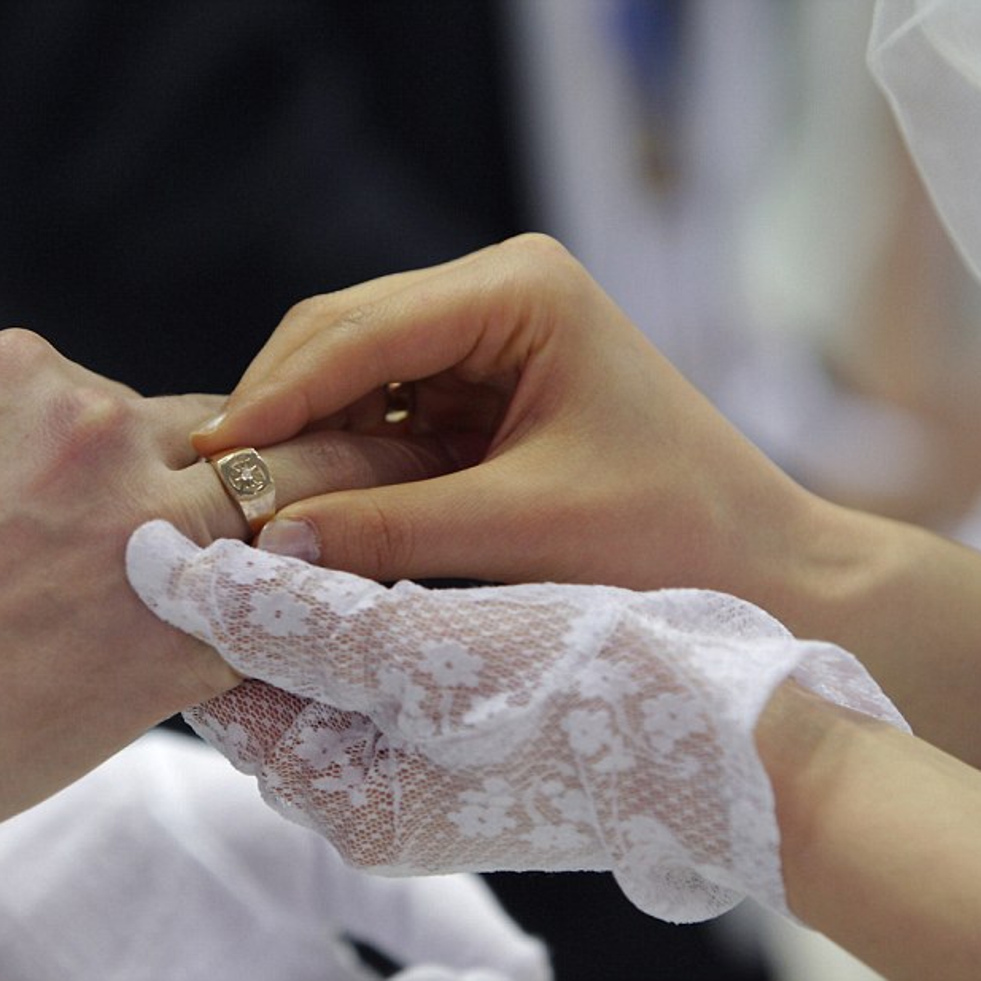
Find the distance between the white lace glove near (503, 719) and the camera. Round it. 19 inches.
